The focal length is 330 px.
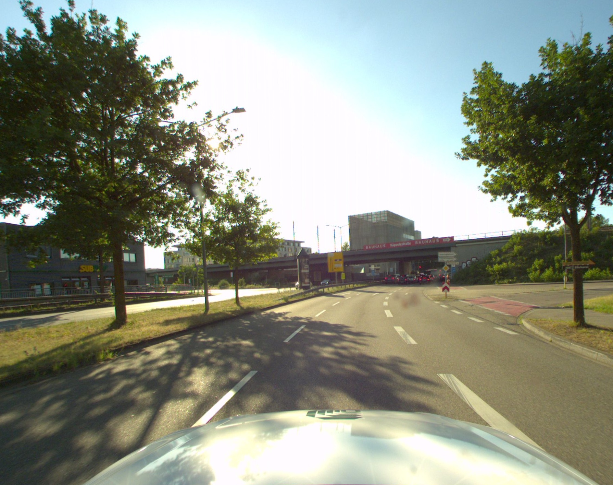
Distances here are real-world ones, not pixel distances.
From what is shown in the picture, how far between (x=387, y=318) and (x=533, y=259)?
39.4m

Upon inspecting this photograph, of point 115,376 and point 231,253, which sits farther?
point 231,253

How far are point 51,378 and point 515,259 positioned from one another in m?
50.8

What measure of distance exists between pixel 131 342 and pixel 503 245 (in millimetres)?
55512

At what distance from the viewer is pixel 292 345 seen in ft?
26.3

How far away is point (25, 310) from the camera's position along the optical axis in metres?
21.6

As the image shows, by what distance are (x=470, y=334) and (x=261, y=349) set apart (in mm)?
5888

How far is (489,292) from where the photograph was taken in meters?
27.8

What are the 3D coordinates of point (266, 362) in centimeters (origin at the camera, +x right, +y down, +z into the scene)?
(-77, 231, 632)

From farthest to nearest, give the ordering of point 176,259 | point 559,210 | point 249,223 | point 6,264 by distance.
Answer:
point 6,264 → point 249,223 → point 176,259 → point 559,210

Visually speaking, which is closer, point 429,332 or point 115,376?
point 115,376

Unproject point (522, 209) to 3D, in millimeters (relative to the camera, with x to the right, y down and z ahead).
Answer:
(7436, -1104, 11126)

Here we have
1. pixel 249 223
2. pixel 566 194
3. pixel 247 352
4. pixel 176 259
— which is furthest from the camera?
pixel 249 223

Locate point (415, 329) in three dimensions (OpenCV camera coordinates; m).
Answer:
(3.57, 2.79, 10.36)

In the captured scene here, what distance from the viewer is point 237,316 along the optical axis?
14.2 metres

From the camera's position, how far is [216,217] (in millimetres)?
20954

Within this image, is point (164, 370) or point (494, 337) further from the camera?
point (494, 337)

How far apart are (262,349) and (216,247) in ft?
45.9

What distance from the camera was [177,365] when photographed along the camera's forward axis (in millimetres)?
6275

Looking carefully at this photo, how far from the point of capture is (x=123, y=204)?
9605mm

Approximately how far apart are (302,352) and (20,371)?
4850mm

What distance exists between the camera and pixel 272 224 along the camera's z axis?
2332 centimetres

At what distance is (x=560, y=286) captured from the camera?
101 ft
